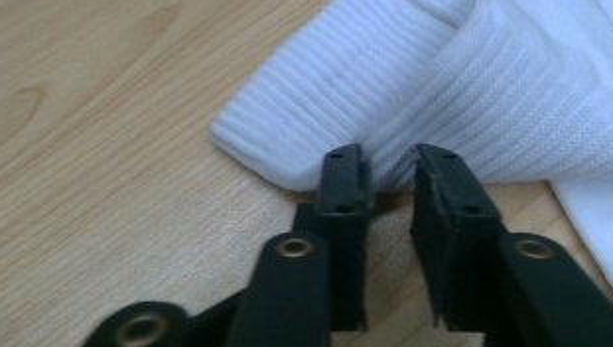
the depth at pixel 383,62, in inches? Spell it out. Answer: five inches
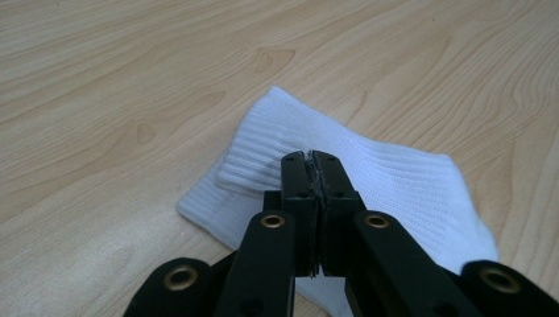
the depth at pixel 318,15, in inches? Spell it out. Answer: ten inches
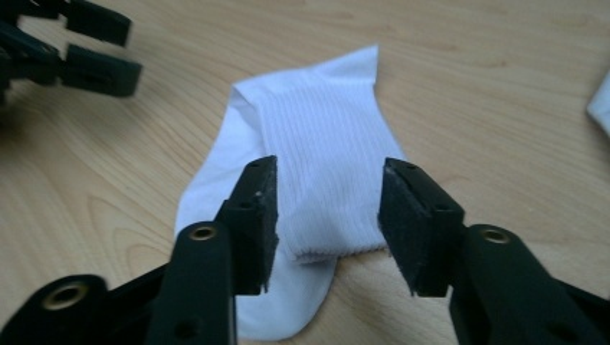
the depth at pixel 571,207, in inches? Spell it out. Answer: five inches
